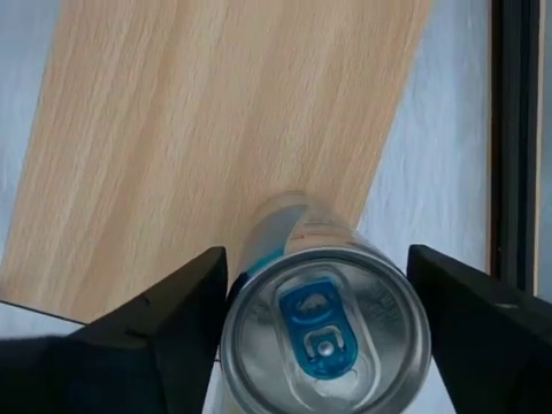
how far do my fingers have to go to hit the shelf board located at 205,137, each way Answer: 5 centimetres left / 2 centimetres up / 12 centimetres forward
